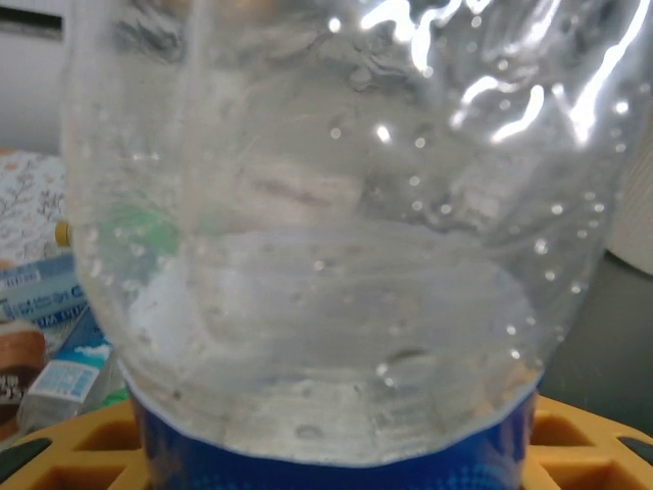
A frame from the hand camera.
**In terms of distance from the camera, does the spot at pixel (600,326) exceed the spot at pixel (53,27)?**
Nope

**depth from camera for the spot at pixel (34,278)
No need to be exact.**
38 centimetres

**Is the spot at pixel (625,370) nearer than 19 centimetres to the camera or not?**
Nope

**Looking at this photo, what's the depth of the spot at pixel (33,258)? No need to be exact.**
47 centimetres

**Give me the depth of the spot at pixel (87,315). No need to be exact.**
36 centimetres

**depth of the spot at pixel (30,118)
No need to be exact.**
73 centimetres

